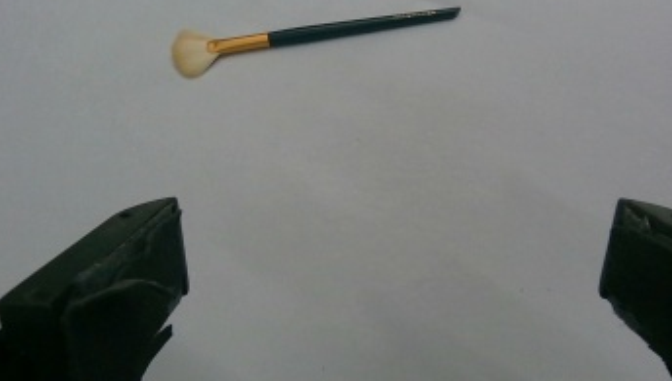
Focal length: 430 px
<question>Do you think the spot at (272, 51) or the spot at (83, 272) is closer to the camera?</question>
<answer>the spot at (83, 272)</answer>
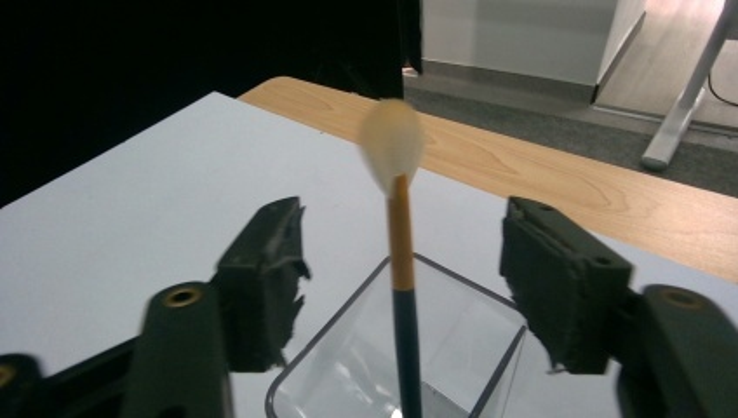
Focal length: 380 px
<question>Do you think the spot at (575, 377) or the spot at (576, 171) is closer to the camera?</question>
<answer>the spot at (575, 377)</answer>
